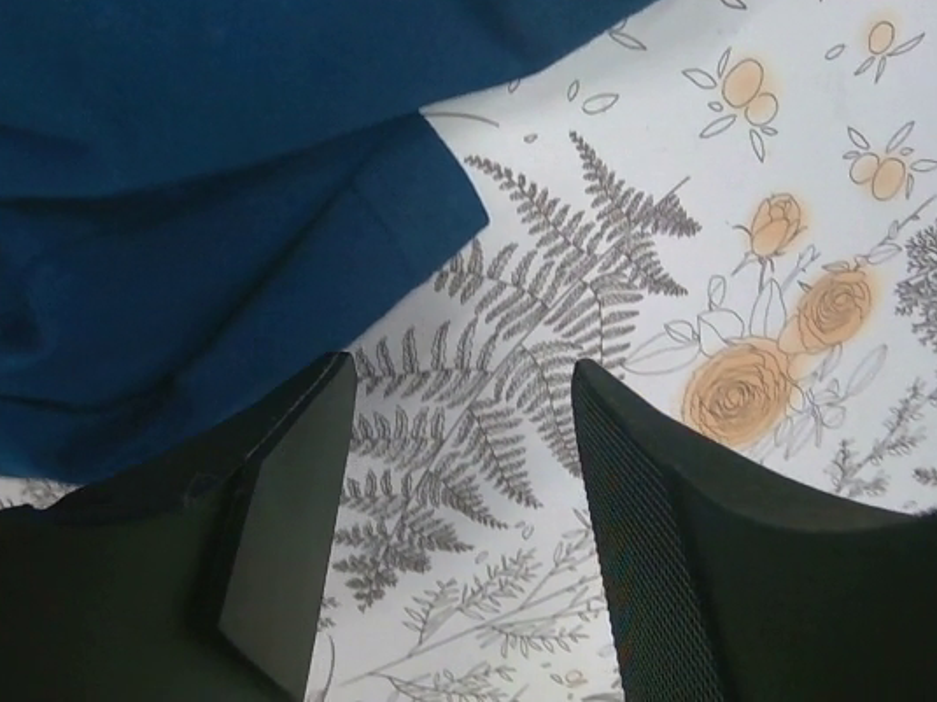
Q: In 3D, how far are the fingertips from the navy shirt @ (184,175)?
A: 2.7 inches
